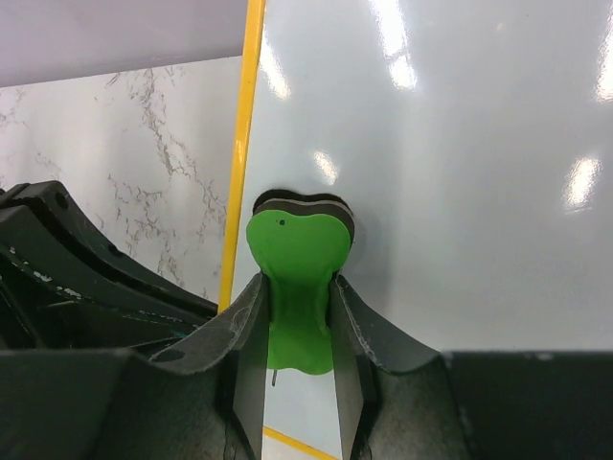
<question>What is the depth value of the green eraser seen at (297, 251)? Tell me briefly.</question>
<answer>Approximately 13.6 centimetres.</answer>
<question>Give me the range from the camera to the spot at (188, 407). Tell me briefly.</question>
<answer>About 5.0 centimetres from the camera.</answer>
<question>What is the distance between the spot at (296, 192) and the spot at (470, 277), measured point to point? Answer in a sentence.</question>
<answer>My estimate is 7.3 centimetres.</answer>
